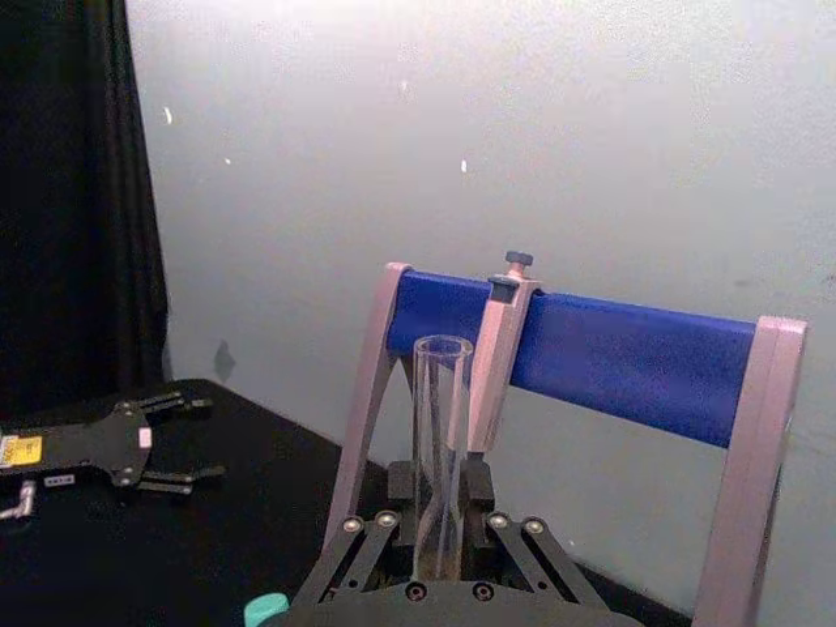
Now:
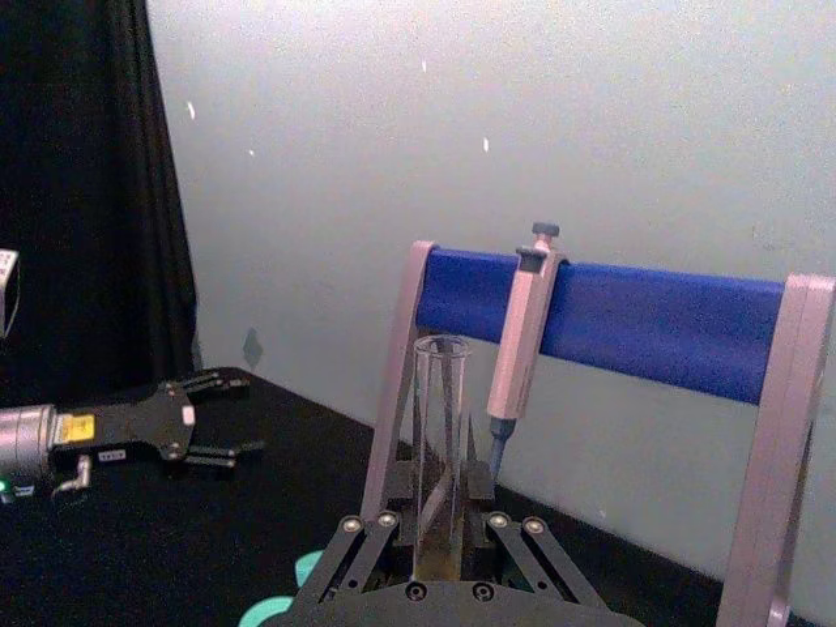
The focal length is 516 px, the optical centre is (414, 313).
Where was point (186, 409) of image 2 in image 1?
[142, 431]
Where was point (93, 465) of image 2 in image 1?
[37, 491]
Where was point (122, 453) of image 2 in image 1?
[70, 478]
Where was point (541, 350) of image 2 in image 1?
[511, 381]
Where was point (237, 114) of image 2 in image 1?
[214, 122]
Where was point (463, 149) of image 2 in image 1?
[441, 169]
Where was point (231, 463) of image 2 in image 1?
[188, 489]
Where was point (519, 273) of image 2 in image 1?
[490, 302]
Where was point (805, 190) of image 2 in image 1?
[777, 227]
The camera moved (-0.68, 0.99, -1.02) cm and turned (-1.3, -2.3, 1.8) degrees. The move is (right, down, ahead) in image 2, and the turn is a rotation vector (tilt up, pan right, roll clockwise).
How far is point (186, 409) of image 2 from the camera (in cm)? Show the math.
Match in image 1: (142, 431)
Lens distortion: small
Corrected for the turn = (142, 431) rotated by (1.3, 2.3, -1.8) degrees = (173, 424)
Shift in y = 424 - 409 = 15 px
Pixels from centre = 424 - 313 = 111 px
Depth = (focal length * move down - pixels from centre * move ahead) / shift = (516 * 0.99 - 111 * (-1.02)) / 15 = (510.84 - (-113.22)) / 15 = 624.06 / 15 = 41.6 cm
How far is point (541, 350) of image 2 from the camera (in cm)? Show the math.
Match in image 1: (511, 381)
Lens distortion: small
Corrected for the turn = (511, 381) rotated by (1.3, 2.3, -1.8) degrees = (534, 366)
Shift in y = 366 - 350 = 16 px
Pixels from centre = 366 - 313 = 53 px
Depth = (focal length * move down - pixels from centre * move ahead) / shift = (516 * 0.99 - 53 * (-1.02)) / 16 = (510.84 - (-54.06)) / 16 = 564.9 / 16 = 35.3 cm
